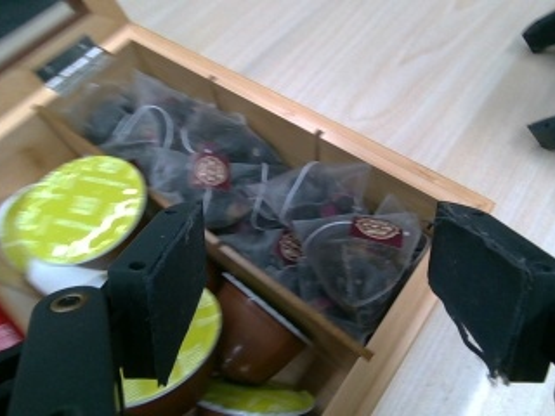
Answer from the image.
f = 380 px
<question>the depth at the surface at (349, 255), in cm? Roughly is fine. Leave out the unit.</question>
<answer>16</answer>
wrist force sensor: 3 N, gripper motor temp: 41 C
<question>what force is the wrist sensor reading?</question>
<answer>The wrist force sensor reads 3 N.</answer>
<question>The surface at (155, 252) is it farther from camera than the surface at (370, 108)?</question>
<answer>no</answer>
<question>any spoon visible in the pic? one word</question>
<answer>No</answer>
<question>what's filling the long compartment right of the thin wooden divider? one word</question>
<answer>Teabags</answer>
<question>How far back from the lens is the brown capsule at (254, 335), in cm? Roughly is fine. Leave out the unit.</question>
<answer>15</answer>
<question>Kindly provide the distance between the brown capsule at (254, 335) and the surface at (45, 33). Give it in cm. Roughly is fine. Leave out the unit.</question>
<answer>21</answer>
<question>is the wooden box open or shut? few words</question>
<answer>Open</answer>
